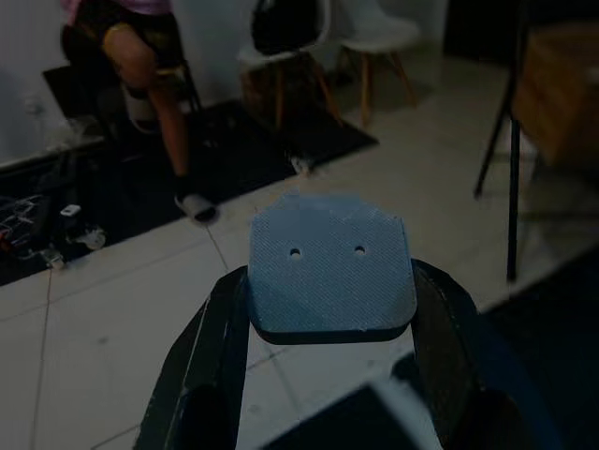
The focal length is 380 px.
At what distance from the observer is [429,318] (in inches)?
3.49

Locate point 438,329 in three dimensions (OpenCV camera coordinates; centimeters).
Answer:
(3.0, 2.4, 8.3)

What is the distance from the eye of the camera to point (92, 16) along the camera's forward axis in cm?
110.1

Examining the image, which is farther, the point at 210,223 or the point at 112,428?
the point at 210,223

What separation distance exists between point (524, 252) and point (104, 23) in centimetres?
137.8

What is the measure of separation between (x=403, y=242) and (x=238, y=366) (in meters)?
0.054

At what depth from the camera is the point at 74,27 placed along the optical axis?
116.1 cm

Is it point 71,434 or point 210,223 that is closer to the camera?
point 71,434

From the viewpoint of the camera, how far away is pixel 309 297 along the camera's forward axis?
9.7 centimetres

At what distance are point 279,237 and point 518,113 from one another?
39.19 inches

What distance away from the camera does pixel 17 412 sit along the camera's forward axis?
3.047 feet

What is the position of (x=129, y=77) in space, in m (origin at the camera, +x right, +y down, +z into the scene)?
(-0.492, -0.407, 1.100)

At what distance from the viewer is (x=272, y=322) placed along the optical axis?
9.5cm

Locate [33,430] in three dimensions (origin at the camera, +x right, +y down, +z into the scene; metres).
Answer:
(-0.621, 0.494, 0.889)

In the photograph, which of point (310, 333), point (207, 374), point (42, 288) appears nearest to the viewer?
point (207, 374)

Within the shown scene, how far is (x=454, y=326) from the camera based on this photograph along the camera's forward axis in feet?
0.248

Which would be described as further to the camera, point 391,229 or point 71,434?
point 71,434

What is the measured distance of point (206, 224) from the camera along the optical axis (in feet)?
4.517

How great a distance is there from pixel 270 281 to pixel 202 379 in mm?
34

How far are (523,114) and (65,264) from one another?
145.4 centimetres

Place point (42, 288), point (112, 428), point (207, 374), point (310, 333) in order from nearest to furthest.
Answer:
1. point (207, 374)
2. point (310, 333)
3. point (112, 428)
4. point (42, 288)

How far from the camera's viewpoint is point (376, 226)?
0.350 ft

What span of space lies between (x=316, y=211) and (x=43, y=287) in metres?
1.446
